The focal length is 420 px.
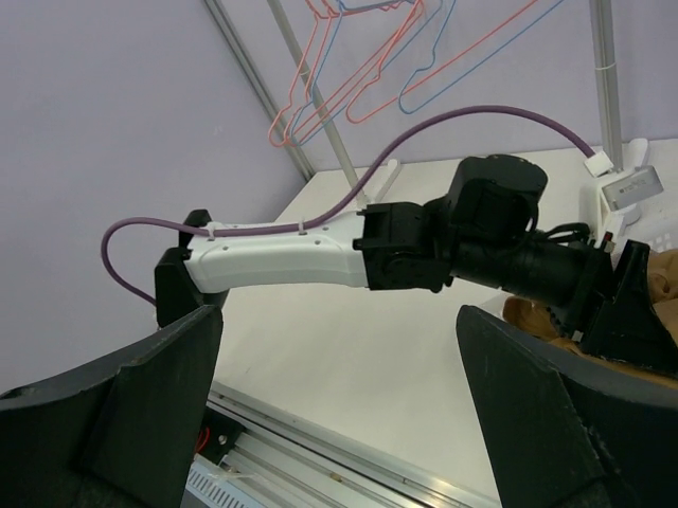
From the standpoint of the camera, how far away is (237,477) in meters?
0.620

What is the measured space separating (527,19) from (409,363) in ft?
2.080

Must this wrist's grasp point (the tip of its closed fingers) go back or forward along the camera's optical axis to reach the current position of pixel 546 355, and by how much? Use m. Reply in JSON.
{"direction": "back", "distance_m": 0.054}

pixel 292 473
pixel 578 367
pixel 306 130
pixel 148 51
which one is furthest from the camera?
pixel 306 130

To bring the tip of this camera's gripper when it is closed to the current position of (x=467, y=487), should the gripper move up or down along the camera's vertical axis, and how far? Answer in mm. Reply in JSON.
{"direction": "down", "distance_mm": 249}

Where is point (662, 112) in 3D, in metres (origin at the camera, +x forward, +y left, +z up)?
(0.731, -0.569, 0.260)

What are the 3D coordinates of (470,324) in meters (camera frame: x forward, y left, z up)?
(0.135, -0.042, -0.022)

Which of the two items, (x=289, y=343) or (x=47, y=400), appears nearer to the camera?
(x=47, y=400)

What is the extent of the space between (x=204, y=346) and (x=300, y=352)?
64.2 centimetres

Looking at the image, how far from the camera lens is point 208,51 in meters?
1.028

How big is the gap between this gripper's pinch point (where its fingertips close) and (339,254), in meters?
0.227

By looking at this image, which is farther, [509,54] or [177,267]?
[509,54]

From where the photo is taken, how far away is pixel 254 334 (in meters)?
0.851

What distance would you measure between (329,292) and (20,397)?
0.778m

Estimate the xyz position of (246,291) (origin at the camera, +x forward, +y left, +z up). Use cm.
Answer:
(98.1, 22.9, -7.8)

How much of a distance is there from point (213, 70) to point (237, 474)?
92.3 centimetres

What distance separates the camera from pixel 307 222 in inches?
15.87

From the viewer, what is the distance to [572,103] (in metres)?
0.792

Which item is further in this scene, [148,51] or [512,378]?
[148,51]

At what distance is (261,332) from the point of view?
0.848 metres

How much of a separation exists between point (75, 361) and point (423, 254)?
0.820 m

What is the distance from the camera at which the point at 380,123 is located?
1050 mm

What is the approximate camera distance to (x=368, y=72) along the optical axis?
0.962 meters

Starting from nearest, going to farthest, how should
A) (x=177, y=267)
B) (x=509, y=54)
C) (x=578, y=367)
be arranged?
(x=578, y=367), (x=177, y=267), (x=509, y=54)

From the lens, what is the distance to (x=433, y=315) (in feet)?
2.253

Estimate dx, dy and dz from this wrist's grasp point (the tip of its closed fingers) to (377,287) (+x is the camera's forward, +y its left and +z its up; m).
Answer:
(0.240, -0.034, -0.008)

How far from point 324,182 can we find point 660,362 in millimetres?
986
